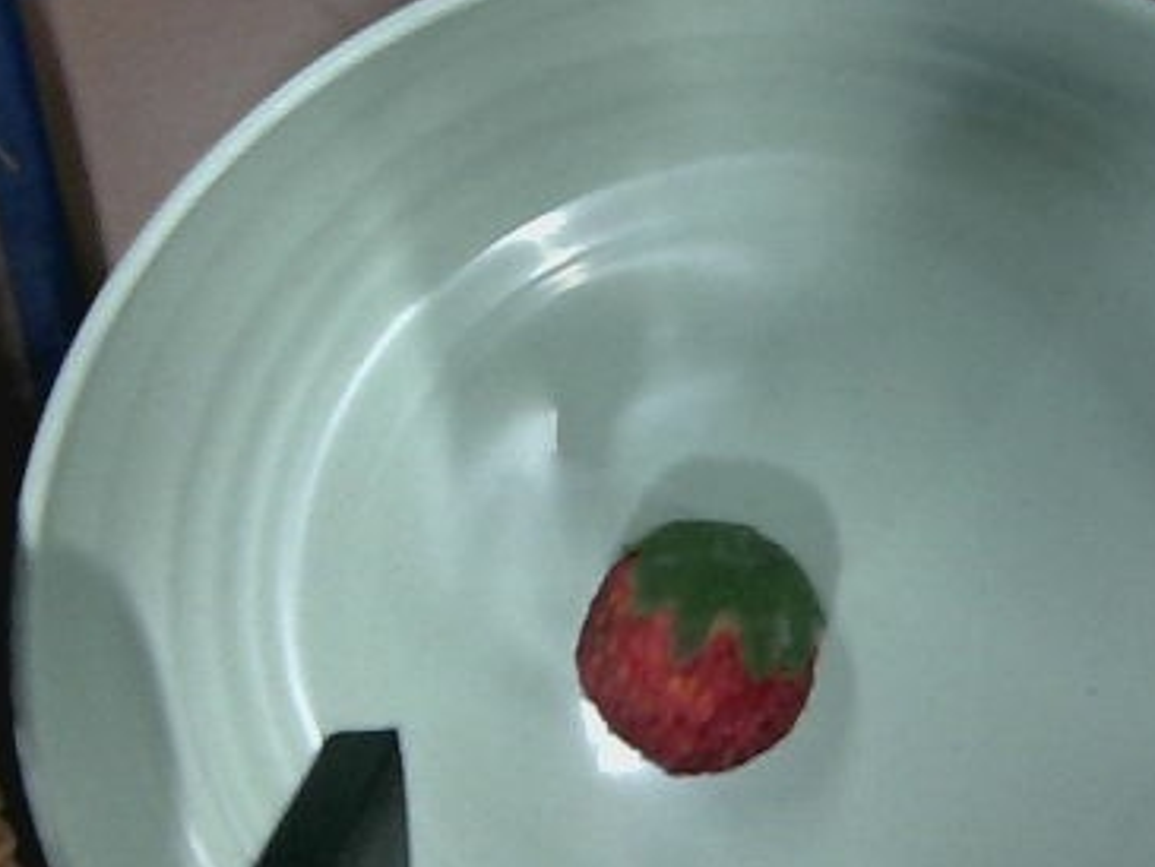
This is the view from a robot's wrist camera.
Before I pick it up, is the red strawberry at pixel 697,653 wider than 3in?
No
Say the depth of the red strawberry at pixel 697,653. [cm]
20.8cm
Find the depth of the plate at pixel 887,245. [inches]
8.3in
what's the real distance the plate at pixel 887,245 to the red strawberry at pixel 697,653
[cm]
6.4cm
